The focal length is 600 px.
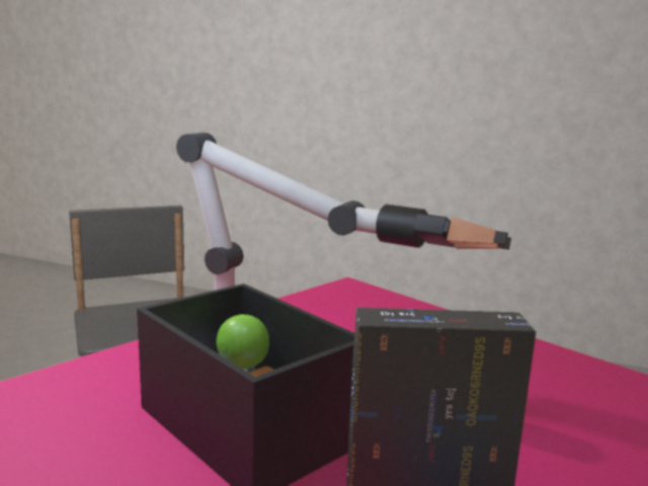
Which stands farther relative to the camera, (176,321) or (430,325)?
(176,321)

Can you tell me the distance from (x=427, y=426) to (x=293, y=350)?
339 millimetres

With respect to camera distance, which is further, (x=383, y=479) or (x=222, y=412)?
(x=222, y=412)

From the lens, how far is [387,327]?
635mm

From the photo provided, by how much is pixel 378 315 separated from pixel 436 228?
1.157 ft

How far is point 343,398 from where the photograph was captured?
834mm

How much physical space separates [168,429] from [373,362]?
41.3 centimetres

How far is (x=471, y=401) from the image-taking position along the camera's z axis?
2.162 feet

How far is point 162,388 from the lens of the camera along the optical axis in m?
0.896

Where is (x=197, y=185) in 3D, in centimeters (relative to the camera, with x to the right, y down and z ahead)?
(-24.8, -11.2, 118.2)

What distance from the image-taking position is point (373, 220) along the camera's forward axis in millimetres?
1057

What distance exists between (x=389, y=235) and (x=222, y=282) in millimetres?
374

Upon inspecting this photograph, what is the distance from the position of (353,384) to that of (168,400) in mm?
343

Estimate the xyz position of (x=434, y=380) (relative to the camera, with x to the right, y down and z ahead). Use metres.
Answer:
(0.120, 0.149, 0.652)

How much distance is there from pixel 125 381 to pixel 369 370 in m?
0.570

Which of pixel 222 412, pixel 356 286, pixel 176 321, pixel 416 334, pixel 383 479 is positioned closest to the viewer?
pixel 416 334

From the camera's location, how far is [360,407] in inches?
25.96

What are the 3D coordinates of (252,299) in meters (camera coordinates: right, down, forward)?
(-0.122, 0.096, 1.024)

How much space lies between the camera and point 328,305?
1.439 meters

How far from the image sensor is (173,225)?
240.0cm

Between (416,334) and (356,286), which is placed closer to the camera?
(416,334)

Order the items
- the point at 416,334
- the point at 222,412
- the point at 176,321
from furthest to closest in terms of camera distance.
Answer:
the point at 176,321, the point at 222,412, the point at 416,334

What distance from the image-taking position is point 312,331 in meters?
0.918
